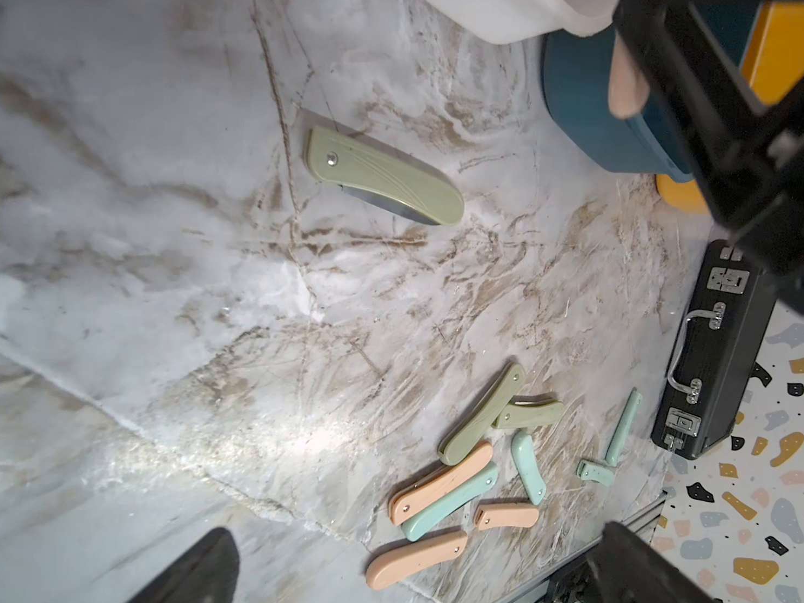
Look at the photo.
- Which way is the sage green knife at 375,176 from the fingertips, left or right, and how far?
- Left: 0.9 in.
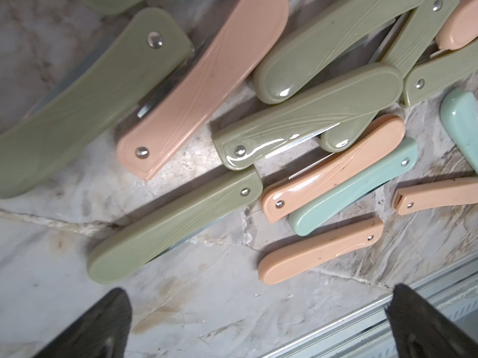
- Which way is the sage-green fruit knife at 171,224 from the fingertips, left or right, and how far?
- Left: 1.8 in.
